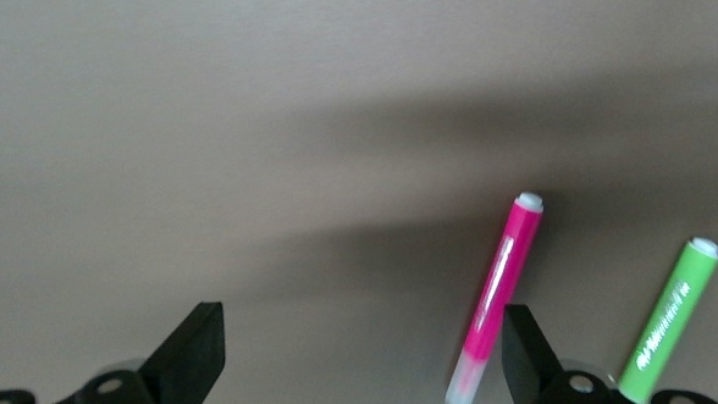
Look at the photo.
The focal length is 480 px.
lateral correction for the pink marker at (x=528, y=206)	Right.
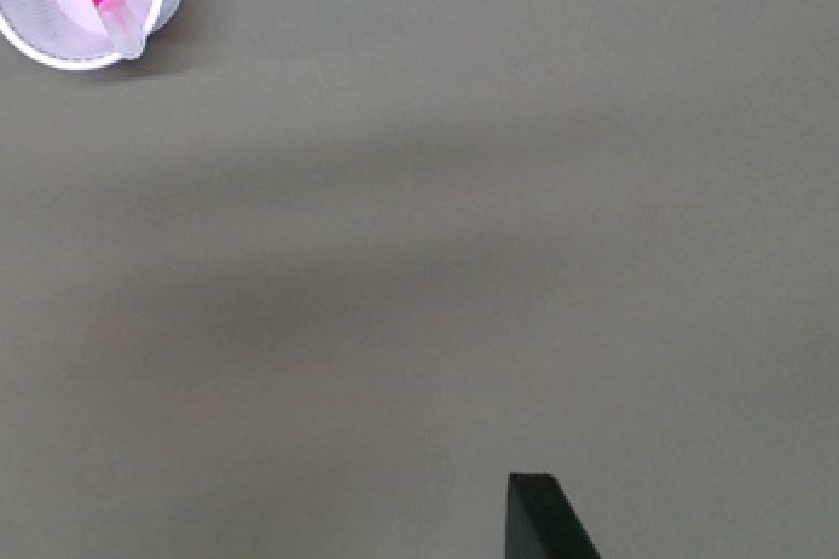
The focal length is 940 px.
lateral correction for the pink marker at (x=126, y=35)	Left.
